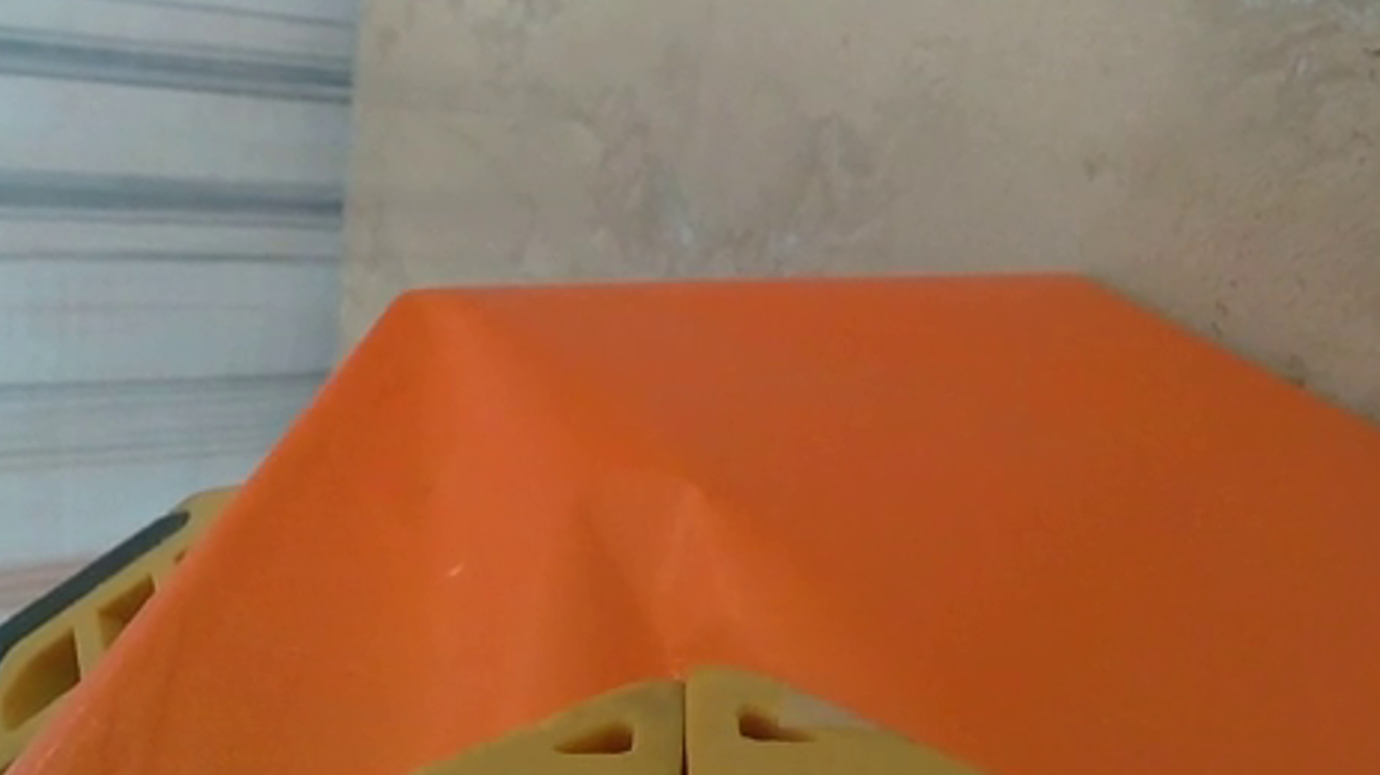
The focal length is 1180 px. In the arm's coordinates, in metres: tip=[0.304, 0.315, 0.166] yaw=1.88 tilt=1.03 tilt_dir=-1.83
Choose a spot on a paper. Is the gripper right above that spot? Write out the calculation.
Paper: at (934, 493)
Spot straight below the gripper: (1014, 651)
Gap right in the picture ≈ -0.022 m
Gap up in the picture ≈ 0.012 m
Picture right, in the arm's axes = (cos(yaw), sin(yaw)) = (cos(1.88), sin(1.88)) = (-0.304, 0.953)
Picture up, in the arm's axes = (-sin(yaw), cos(yaw)) = (-0.953, -0.304)
Move = gap right × picture right + gap up × picture up = -0.022 × (-0.304, 0.953) + 0.012 × (-0.953, -0.304) = (-0.005, -0.025) m
Target = tip + move = (0.304, 0.315) + (-0.005, -0.025) = (0.299, 0.290) m
Distance to move = √((-0.005)² + (-0.025)²) = 0.025 m
Lined up (within 0.02 m)? 0.025 ≥ 0.02, so no
